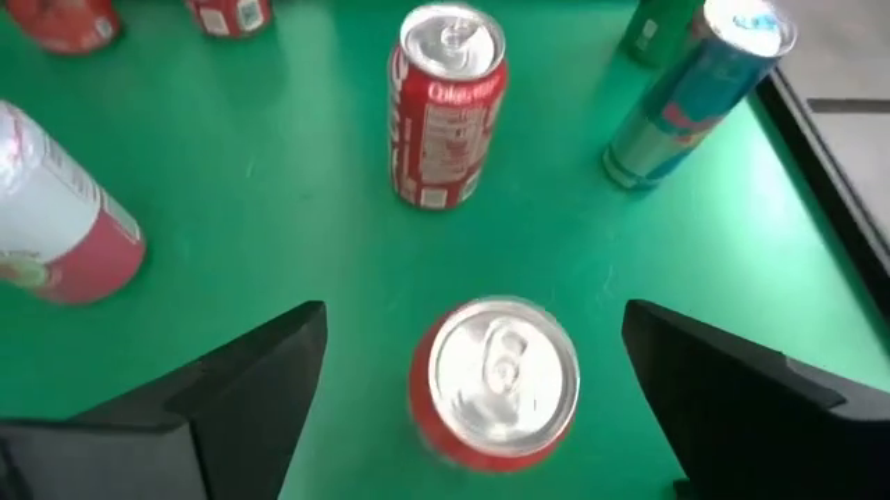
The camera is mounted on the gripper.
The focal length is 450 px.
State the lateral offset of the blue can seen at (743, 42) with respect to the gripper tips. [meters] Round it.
right: 0.15 meters
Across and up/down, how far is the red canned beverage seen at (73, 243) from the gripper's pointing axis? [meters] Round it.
left: 0.20 meters; down: 0.02 meters
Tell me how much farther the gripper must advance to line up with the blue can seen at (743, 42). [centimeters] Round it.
17 centimeters
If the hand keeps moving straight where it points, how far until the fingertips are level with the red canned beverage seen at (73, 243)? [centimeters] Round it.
12 centimeters
